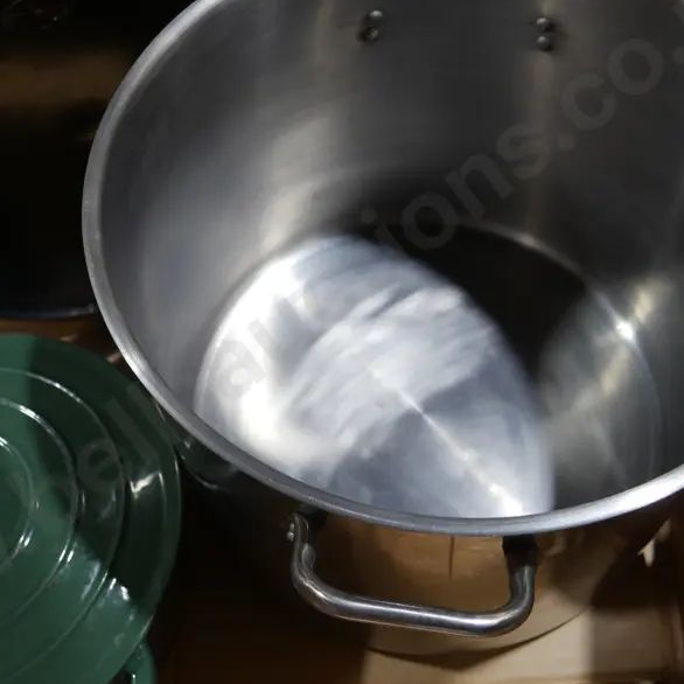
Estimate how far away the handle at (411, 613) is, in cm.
39.3
